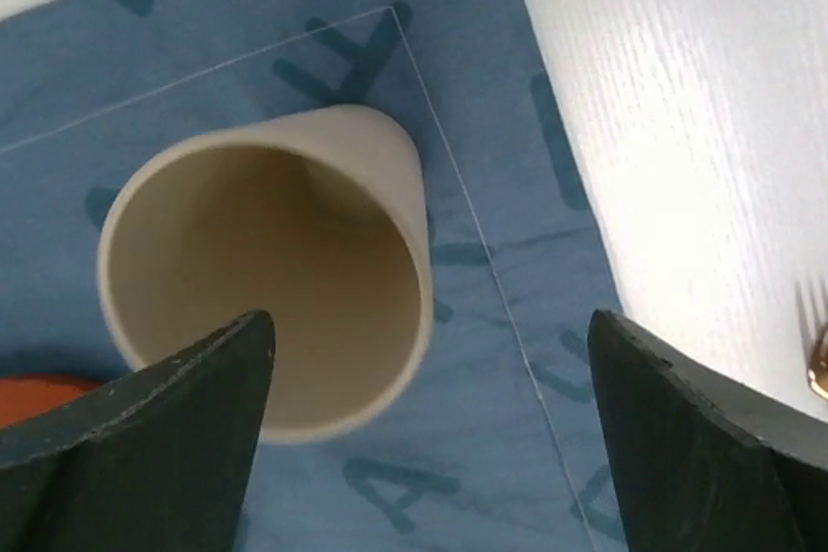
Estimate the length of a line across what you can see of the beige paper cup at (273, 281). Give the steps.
True span ≈ 8.8 cm
Edges: (103, 309), (427, 256)
Span in pixels = √((427 − 103)² + (309 − 256)²) = 328 px
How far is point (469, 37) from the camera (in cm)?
26.2
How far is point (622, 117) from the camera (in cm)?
27.1
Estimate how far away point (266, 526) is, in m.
0.351
